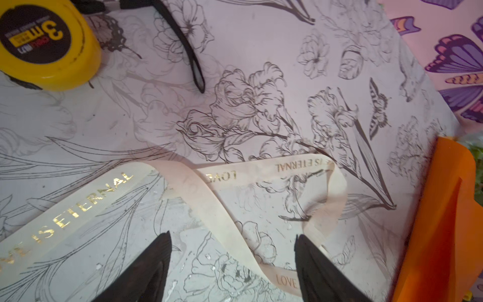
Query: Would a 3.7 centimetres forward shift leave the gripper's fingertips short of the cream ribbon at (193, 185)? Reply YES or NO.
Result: YES.
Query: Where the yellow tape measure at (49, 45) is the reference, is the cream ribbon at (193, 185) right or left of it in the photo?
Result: right
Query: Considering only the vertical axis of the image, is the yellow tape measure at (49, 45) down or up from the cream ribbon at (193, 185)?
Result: up
